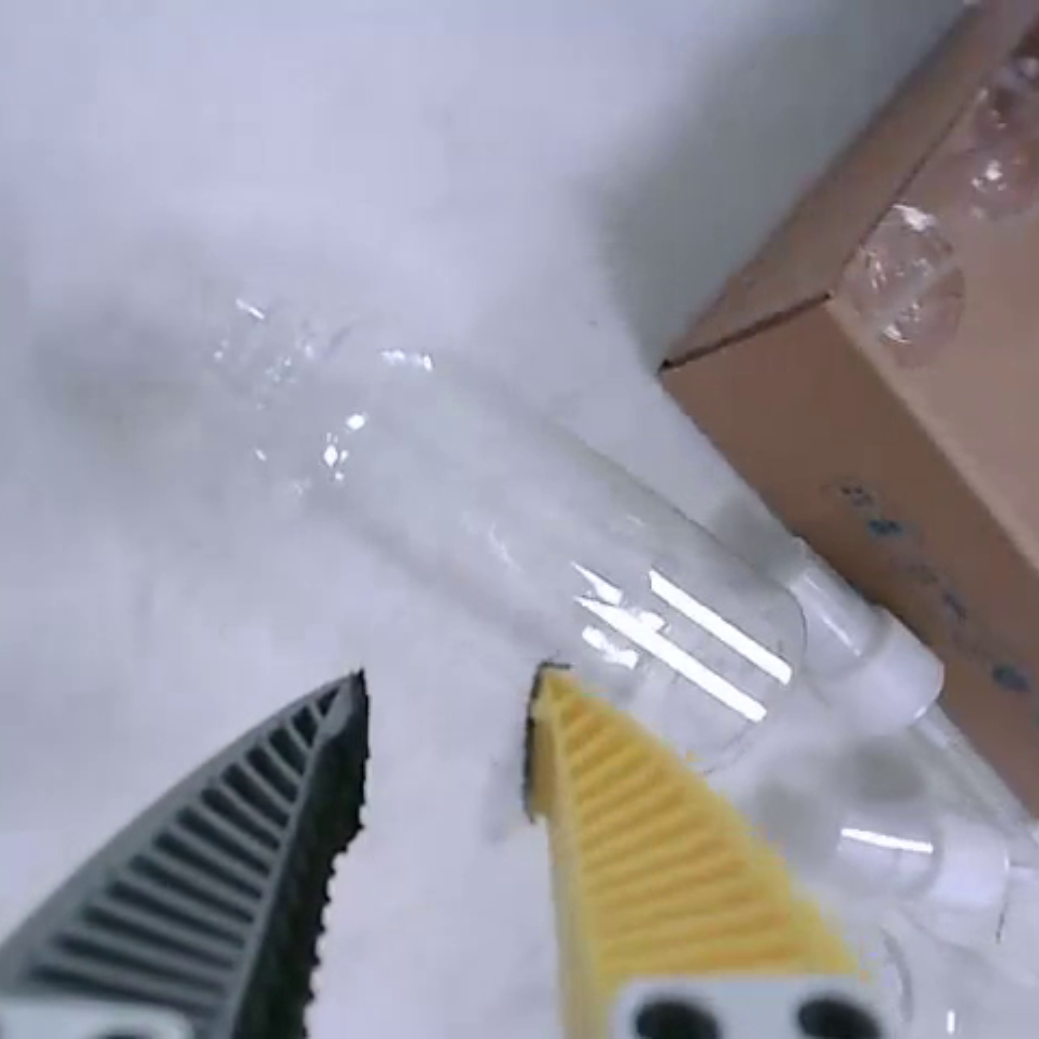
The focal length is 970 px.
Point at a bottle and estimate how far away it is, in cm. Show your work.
Pixel: (490, 498)
Edges: (219, 326), (784, 699)
Apparent size = √((784 − 219)² + (699 − 326)²) = 677 px
Actual size ≈ 14.2 cm
Distance from the camera = focal length × actual size / apparent size = 970 × 14.2 / 677 = 20.3 cm
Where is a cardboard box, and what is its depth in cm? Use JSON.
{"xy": [966, 485], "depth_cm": 17.5}
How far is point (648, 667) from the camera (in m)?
0.204
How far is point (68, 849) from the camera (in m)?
0.162
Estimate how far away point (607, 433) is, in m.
0.208
